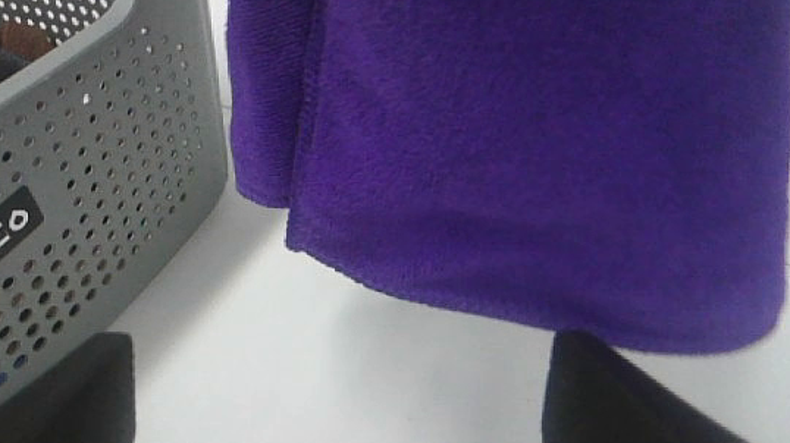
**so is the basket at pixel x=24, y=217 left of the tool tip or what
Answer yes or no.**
yes

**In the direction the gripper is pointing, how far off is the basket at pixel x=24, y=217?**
~16.4 centimeters

